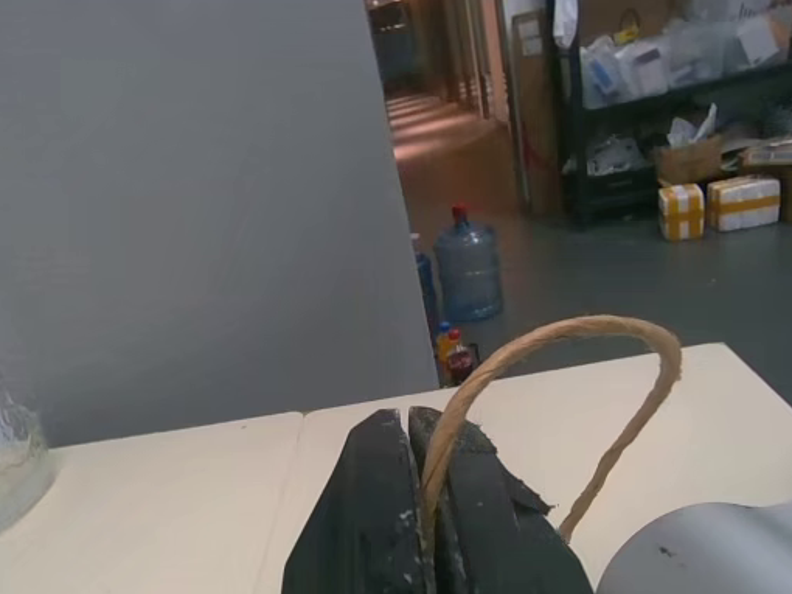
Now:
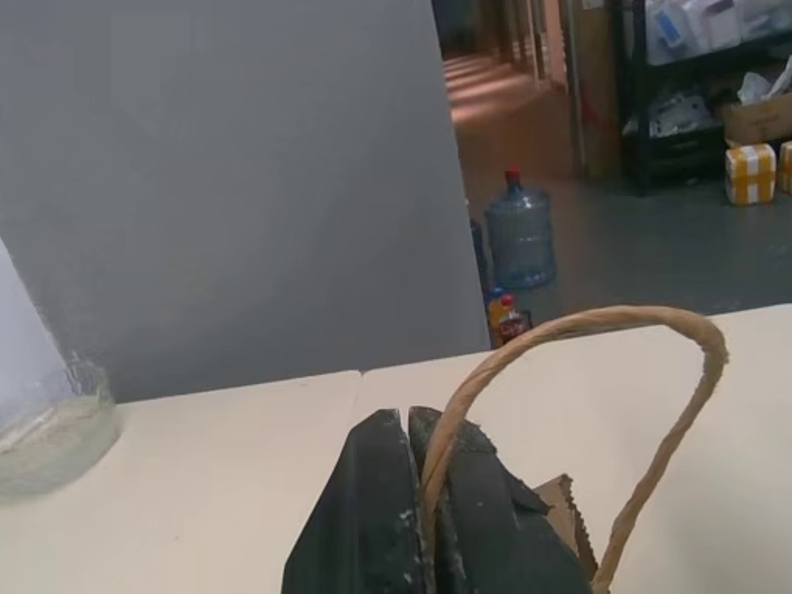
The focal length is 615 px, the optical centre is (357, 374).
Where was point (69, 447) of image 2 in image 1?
out of view
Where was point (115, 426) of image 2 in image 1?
[48, 473]
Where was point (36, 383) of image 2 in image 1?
out of view
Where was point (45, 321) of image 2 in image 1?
out of view
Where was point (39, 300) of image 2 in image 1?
out of view
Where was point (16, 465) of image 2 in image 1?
out of view
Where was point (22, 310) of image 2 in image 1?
out of view
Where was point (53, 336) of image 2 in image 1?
out of view
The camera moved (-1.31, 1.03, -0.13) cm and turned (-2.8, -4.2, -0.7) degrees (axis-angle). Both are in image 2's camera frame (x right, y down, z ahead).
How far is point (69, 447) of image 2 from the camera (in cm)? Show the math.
Same point in image 1: out of view, so can't triangulate
Estimated depth: about 56.5 cm
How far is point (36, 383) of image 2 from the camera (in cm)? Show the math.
Same point in image 1: out of view, so can't triangulate
Estimated depth: about 67.9 cm
